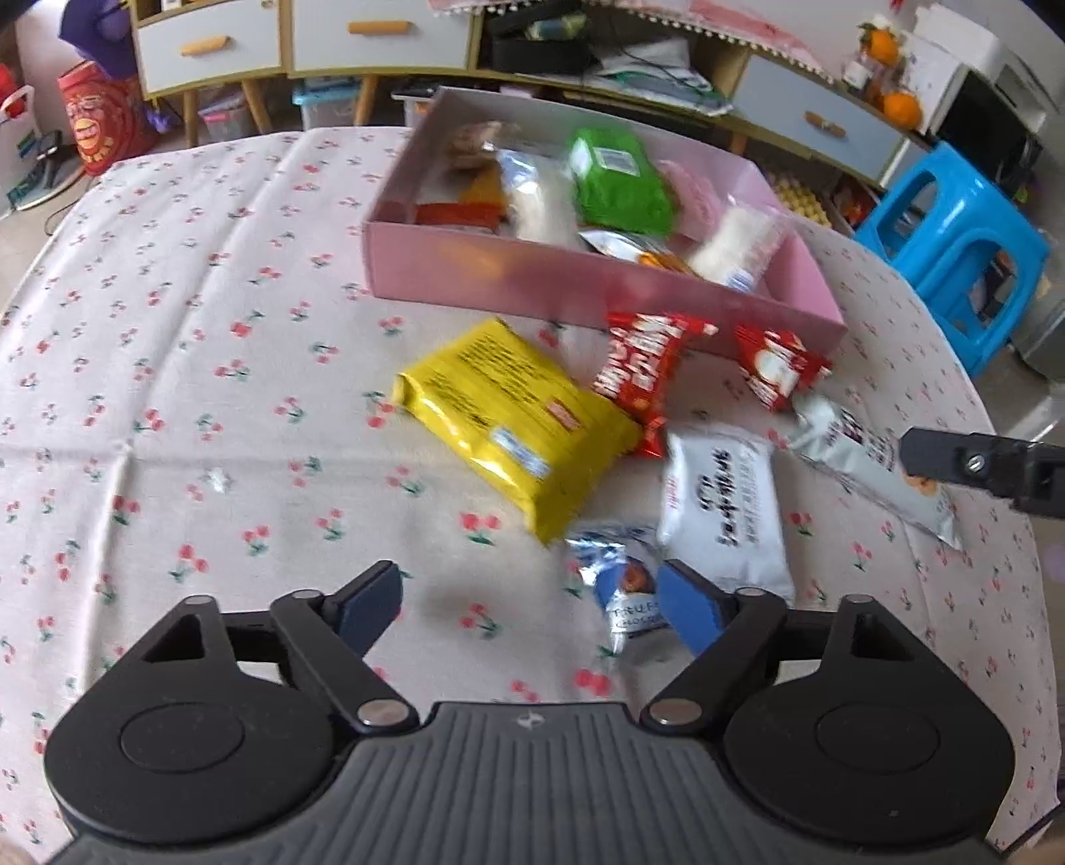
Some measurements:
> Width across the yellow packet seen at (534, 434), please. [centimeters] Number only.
5.1
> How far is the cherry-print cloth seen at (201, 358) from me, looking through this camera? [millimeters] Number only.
195
